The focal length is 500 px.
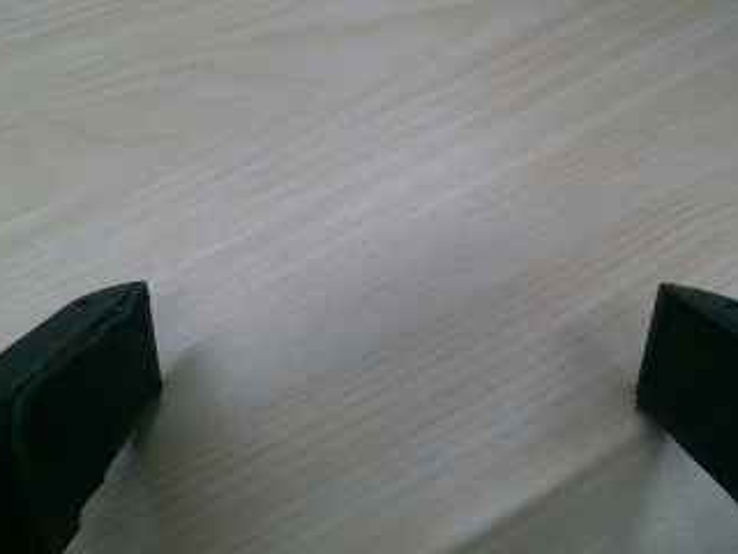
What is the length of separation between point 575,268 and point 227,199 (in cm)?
7.9

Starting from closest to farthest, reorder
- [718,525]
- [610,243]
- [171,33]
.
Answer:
[718,525] → [610,243] → [171,33]

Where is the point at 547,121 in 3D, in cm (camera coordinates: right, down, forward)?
(4.5, -4.0, 12.8)

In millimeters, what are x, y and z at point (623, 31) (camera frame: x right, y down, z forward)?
(72, -70, 144)

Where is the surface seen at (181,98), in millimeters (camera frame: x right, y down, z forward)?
(-49, -47, 129)

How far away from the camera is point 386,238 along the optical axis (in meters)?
0.11

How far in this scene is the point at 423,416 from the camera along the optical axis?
9.5 centimetres

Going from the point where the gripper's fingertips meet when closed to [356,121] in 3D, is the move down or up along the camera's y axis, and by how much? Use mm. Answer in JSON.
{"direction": "up", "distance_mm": 46}

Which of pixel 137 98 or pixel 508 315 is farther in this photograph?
pixel 137 98

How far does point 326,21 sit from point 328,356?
0.327 feet

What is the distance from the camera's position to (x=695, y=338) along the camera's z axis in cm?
7.3

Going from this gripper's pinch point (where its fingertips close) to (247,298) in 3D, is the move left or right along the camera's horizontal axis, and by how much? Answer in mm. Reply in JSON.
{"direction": "left", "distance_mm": 32}

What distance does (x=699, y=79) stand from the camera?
0.14 meters

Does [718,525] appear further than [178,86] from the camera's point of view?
No

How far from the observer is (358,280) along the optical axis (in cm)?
10.7

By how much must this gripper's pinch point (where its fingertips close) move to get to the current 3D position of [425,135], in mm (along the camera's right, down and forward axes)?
(8, -42, 13)

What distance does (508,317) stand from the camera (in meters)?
0.10

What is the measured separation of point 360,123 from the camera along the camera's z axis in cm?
12.7

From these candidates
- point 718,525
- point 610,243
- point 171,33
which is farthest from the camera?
point 171,33

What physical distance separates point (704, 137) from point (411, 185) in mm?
75

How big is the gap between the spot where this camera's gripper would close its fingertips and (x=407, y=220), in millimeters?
19

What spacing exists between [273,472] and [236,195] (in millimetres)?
62

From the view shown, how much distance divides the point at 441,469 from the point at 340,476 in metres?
0.02

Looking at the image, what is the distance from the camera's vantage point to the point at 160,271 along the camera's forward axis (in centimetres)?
10.7

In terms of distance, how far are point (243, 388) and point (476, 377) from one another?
4.5cm

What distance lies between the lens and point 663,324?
0.08 metres

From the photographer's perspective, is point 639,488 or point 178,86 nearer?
point 639,488
